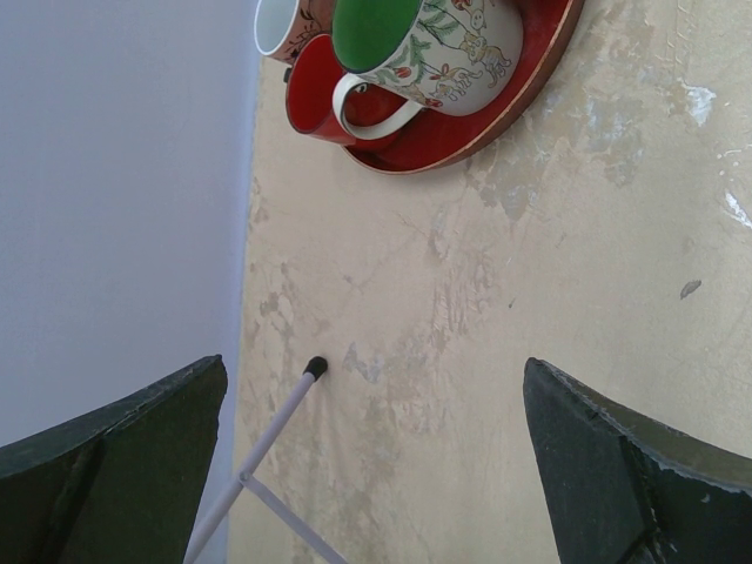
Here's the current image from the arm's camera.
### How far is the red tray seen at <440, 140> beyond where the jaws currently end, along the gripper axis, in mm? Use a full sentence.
Counting only the direction the gripper points, the red tray seen at <440, 140> is ahead of the jaw tips by 309 millimetres.

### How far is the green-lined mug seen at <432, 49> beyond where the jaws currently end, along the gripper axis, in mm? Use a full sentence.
Counting only the direction the gripper points, the green-lined mug seen at <432, 49> is ahead of the jaw tips by 264 millimetres.

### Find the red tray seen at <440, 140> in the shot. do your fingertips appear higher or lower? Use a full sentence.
In the shot, the fingertips appear lower than the red tray seen at <440, 140>.

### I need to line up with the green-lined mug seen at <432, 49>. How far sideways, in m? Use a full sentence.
With respect to the gripper tips, the lateral displacement of the green-lined mug seen at <432, 49> is 0.030 metres to the right.

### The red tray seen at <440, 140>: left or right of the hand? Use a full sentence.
To center on the red tray seen at <440, 140>, the arm must translate right.

